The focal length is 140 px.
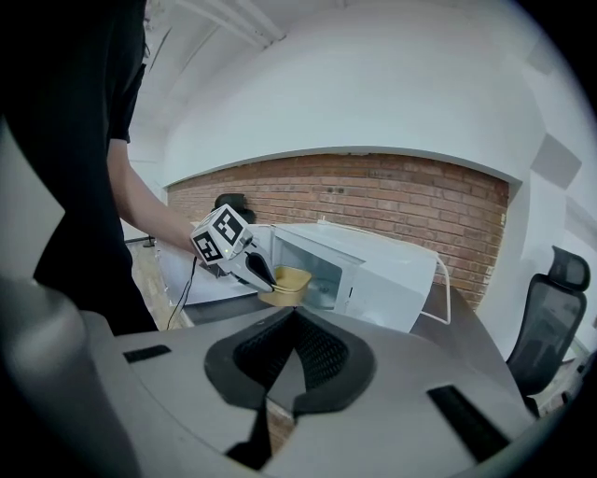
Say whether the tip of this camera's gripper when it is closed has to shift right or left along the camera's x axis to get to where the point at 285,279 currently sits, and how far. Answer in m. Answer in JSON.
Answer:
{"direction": "left", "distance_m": 0.030}

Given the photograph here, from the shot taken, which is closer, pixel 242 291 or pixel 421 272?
pixel 421 272

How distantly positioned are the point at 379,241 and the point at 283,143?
2.816ft

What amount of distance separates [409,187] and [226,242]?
34.25 inches

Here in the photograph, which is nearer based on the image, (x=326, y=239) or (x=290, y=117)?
(x=326, y=239)

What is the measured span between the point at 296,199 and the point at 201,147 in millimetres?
1587

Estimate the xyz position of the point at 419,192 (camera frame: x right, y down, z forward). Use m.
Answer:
(0.646, -0.247, 0.596)

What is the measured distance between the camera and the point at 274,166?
104.0 centimetres

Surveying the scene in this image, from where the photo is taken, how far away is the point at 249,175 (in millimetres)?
1196

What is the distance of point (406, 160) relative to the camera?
598 millimetres

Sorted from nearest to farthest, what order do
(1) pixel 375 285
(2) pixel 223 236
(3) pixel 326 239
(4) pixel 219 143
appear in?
(1) pixel 375 285 < (2) pixel 223 236 < (3) pixel 326 239 < (4) pixel 219 143

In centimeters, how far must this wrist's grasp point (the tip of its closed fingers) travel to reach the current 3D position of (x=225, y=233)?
17.5

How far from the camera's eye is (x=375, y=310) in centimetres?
16.3

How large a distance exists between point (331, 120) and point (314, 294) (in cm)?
88.2

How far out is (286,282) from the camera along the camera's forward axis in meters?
0.409

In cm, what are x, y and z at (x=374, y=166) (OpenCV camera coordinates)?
(43.5, -41.3, 69.5)

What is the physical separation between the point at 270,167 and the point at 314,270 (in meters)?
0.900

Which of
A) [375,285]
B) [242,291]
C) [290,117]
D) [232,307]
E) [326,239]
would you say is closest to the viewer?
[375,285]

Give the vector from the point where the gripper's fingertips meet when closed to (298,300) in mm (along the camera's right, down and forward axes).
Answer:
(6, 96, 220)

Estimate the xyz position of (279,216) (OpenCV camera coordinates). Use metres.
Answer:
(-0.149, -0.179, 1.089)

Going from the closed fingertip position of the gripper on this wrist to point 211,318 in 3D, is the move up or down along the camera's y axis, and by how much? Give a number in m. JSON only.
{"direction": "down", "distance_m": 0.182}

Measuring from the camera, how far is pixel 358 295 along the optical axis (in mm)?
187

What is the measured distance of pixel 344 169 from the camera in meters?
0.784

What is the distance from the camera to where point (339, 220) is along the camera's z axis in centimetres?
85.6

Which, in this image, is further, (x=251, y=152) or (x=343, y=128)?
(x=251, y=152)

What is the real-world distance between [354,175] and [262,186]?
0.736 metres

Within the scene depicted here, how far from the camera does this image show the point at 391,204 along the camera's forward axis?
686 millimetres
